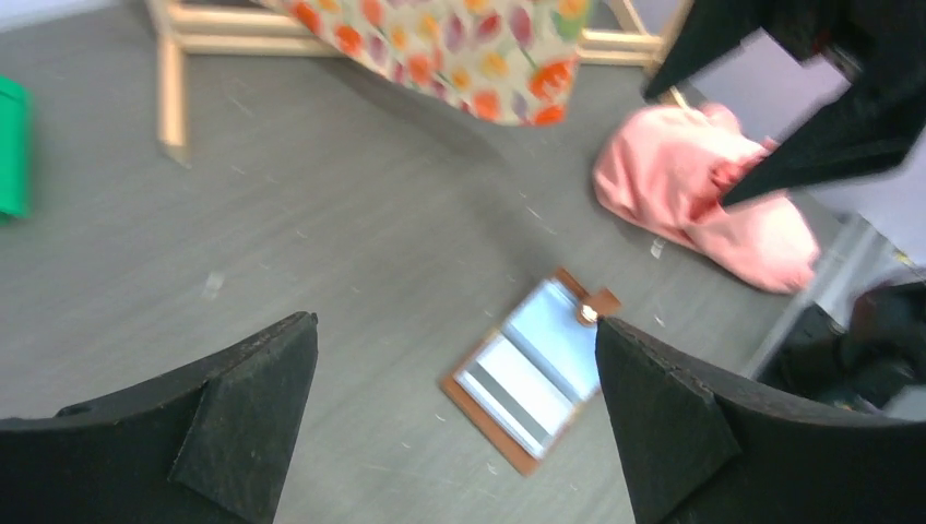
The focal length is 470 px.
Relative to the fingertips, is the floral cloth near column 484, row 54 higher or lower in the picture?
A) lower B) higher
B)
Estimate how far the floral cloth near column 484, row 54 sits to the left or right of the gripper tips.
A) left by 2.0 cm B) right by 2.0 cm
B)
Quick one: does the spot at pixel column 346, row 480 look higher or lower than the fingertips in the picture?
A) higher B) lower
B)
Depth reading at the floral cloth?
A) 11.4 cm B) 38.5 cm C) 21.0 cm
B)
